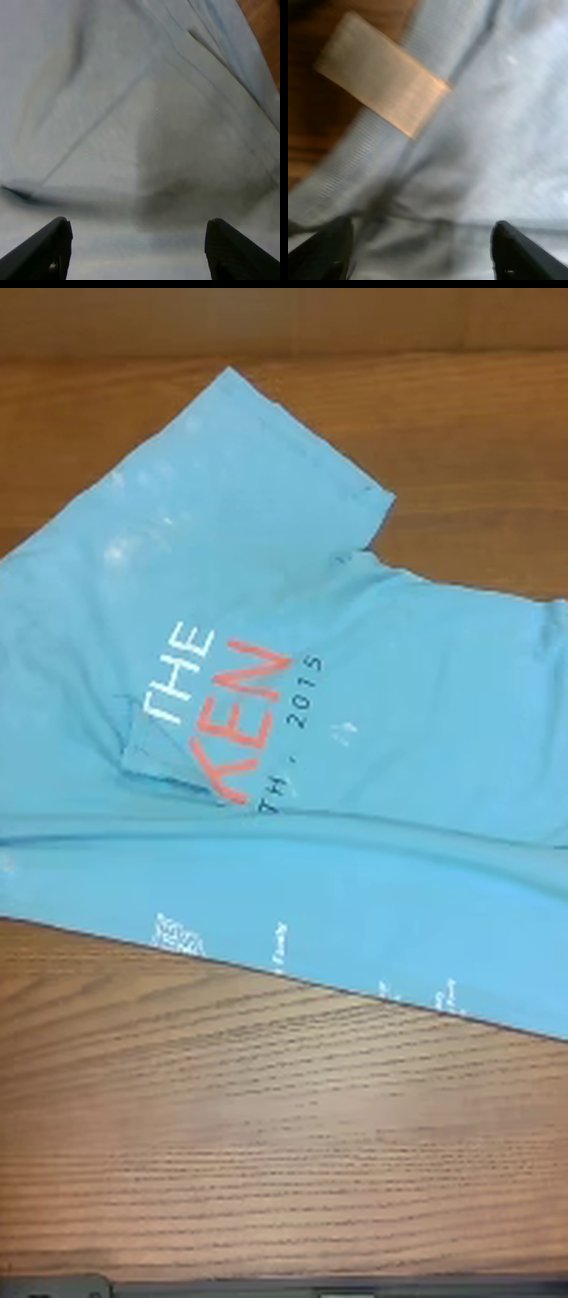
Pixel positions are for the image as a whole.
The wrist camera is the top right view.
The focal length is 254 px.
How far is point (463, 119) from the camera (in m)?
0.12
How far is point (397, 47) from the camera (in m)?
0.10
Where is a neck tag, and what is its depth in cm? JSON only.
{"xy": [383, 74], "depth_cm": 10.5}
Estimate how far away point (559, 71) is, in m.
0.12
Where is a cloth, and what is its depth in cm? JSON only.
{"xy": [548, 117], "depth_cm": 12.4}
